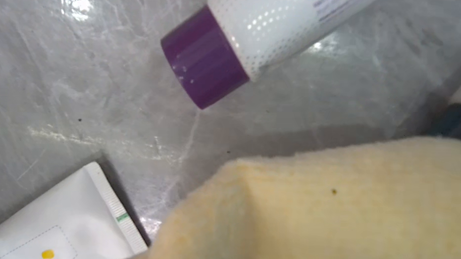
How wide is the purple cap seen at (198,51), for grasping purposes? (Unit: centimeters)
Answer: 1.9 cm
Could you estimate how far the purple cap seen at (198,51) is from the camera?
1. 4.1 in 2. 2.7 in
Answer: 1
